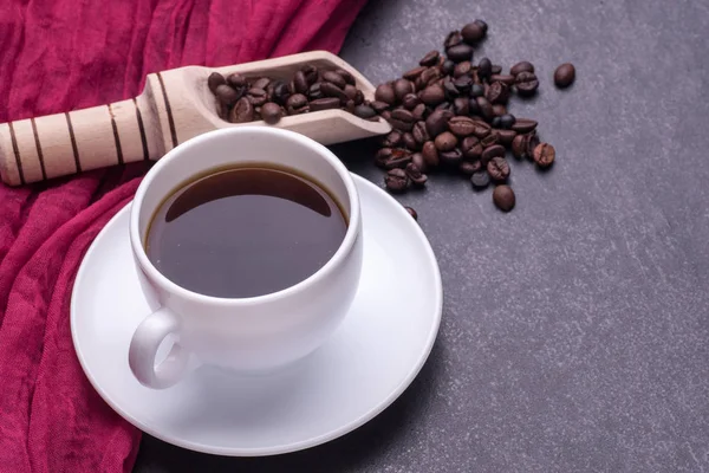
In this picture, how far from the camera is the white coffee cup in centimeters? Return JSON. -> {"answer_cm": 53.2}
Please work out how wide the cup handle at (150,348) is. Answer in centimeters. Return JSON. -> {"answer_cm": 2.1}
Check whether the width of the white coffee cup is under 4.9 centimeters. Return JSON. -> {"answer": false}
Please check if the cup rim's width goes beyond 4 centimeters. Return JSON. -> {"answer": true}
